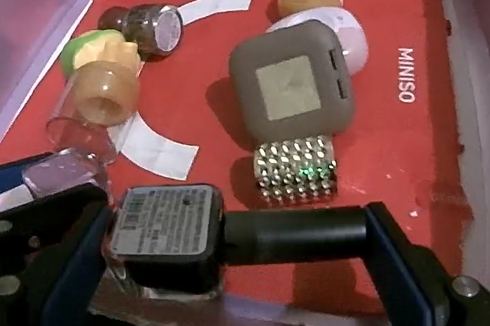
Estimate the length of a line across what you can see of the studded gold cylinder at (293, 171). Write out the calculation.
Actual size ≈ 3.0 cm
Opposite edges: (255, 177), (336, 166)
Size in pixels = √((336 − 255)² + (177 − 166)²) = 82 px
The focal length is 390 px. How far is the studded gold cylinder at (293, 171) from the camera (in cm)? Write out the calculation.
Distance = focal length × actual size / size in pixels = 390 × 3.0 / 82 = 14.3 cm
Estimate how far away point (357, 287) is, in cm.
12.5
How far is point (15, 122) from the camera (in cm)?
23.0
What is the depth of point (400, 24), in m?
0.198
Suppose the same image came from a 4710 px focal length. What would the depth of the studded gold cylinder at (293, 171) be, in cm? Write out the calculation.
Distance = focal length × actual size / size in pixels = 4710 × 3.0 / 82 = 172.3 cm
